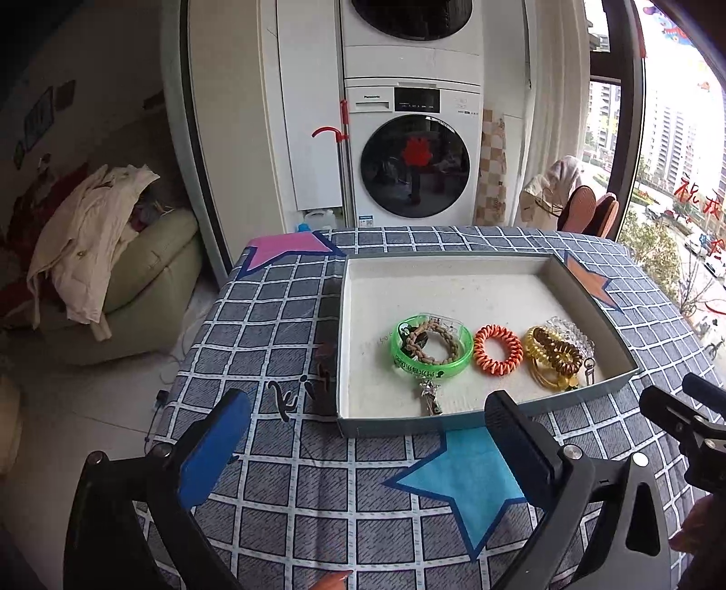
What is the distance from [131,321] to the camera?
67.5 centimetres

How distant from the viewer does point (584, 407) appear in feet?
0.543

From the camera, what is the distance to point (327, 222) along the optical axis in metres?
1.246

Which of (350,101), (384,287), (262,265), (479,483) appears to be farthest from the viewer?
(350,101)

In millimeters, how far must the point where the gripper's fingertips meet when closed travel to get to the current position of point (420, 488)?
78

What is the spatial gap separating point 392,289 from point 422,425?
15.7 cm

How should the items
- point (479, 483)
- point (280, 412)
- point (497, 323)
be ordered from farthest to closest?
point (497, 323), point (280, 412), point (479, 483)

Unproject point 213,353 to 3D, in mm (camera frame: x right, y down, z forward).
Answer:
(-143, 40, 232)

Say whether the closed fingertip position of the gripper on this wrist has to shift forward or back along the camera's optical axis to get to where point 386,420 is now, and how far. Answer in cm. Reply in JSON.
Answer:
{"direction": "forward", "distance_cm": 2.6}

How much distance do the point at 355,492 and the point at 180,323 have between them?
951 millimetres

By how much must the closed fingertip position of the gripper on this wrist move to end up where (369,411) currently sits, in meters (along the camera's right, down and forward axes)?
(0.002, 0.034, 0.052)

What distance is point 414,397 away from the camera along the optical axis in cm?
18.8

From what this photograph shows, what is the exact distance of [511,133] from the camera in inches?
40.85

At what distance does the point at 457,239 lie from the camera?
14.75 inches

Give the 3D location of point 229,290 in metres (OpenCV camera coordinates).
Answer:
(-0.165, -0.025, 0.310)

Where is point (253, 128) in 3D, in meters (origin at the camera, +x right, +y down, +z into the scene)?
(-0.358, -0.580, 0.698)

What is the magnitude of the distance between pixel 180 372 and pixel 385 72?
118.2 centimetres

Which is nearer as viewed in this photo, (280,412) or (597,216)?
(280,412)

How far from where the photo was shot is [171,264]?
747 mm

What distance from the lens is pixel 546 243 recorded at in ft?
1.204

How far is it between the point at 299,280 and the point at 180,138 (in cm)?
87.1

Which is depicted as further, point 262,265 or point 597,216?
point 597,216

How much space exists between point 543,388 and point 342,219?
3.875ft

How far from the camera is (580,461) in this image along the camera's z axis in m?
0.054

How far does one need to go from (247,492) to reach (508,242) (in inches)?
16.84

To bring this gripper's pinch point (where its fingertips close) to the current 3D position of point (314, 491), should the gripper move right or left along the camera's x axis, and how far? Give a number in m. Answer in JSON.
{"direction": "left", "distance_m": 0.030}

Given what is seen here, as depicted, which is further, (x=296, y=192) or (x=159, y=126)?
(x=296, y=192)
